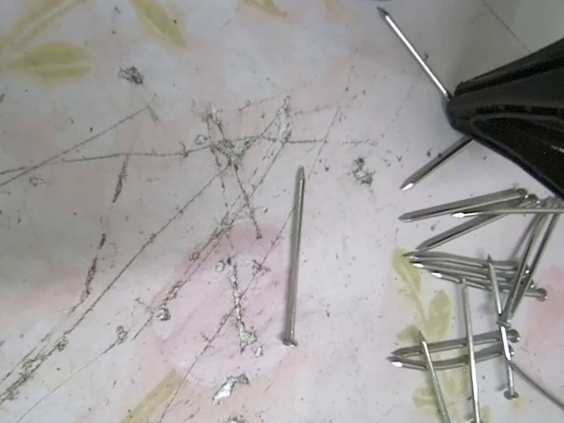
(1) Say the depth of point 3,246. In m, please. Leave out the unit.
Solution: 0.158
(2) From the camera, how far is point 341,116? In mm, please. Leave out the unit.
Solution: 216
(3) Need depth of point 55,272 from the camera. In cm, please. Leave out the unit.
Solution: 16.5
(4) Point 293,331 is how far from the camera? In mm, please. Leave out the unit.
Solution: 204
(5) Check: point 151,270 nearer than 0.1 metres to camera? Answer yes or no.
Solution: No
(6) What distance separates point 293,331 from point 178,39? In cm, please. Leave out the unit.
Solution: 12.7
